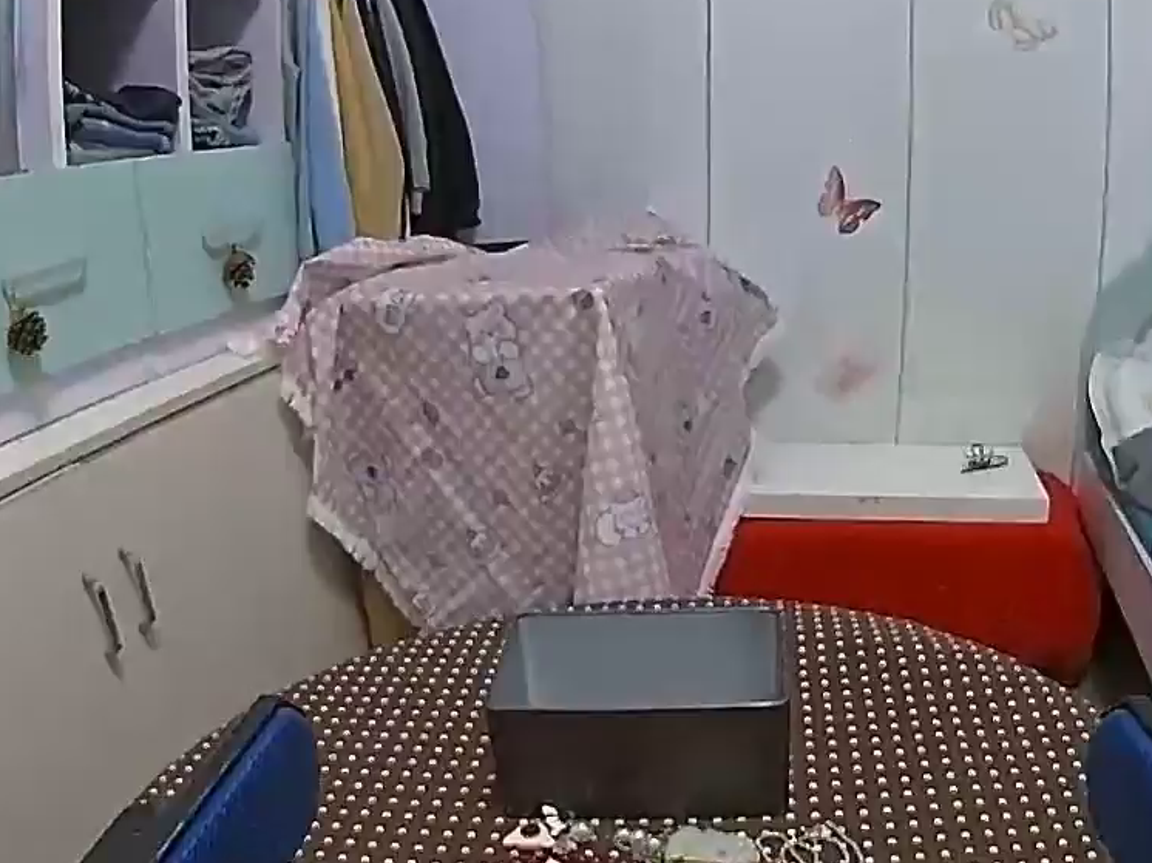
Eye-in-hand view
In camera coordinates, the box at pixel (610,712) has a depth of 41.8 centimetres.
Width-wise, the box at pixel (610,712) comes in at 13.7 centimetres.
